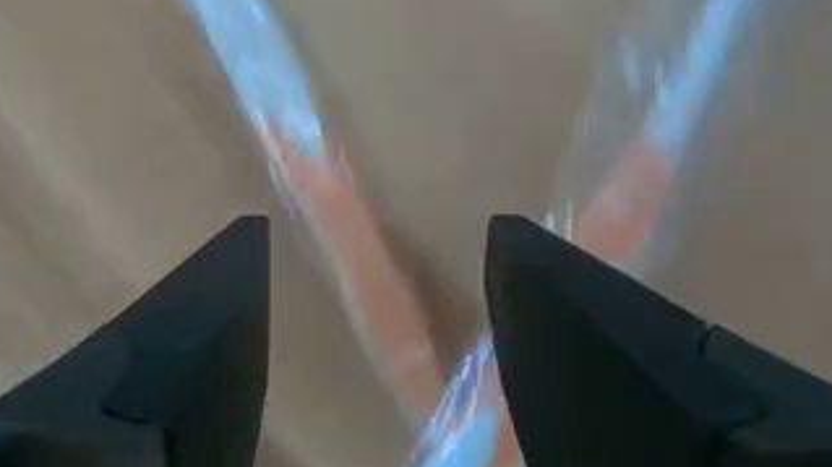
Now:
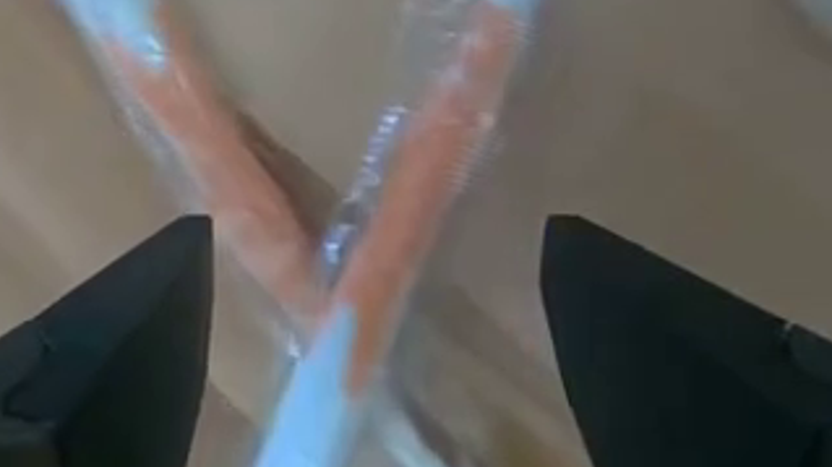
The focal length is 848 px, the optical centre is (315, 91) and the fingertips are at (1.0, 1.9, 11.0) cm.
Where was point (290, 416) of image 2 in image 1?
out of view
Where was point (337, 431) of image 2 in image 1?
out of view
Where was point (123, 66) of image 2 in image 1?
[281, 149]
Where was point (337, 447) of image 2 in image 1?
out of view
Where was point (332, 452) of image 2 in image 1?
out of view
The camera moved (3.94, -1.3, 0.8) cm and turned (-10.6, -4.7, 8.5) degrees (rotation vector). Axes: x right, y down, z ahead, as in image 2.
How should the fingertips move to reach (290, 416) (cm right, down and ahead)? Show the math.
In image 1: out of view, so can't triangulate
Estimated depth ≈ 13.4 cm
Right of the camera = (x − centre x) × depth / focal length = (290 − 315) × 13.4 / 848 = -0.4 cm
Down from the camera = (y − centre y) × depth / focal length = (416 − 91) × 13.4 / 848 = 5.1 cm
Offset = (right, down, depth) − fingertips = (-0.4, 5.1, 13.4) − (1.0, 1.9, 11.0) = (-1.4, 3.2, 2.4) cm
Between the fingers? no
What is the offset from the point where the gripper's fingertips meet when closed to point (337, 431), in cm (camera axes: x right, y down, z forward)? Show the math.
In image 1: out of view, so can't triangulate
Estimated depth ≈ 13.2 cm
Right of the camera = (x − centre x) × depth / focal length = (337 − 315) × 13.2 / 848 = 0.3 cm
Down from the camera = (y − centre y) × depth / focal length = (431 − 91) × 13.2 / 848 = 5.3 cm
Offset = (right, down, depth) − fingertips = (0.3, 5.3, 13.2) − (1.0, 1.9, 11.0) = (-0.7, 3.4, 2.2) cm
Between the fingers? no
